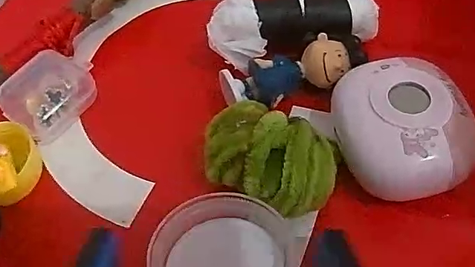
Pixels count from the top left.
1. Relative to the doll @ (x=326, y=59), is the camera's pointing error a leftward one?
yes
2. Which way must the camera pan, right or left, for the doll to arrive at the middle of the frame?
right
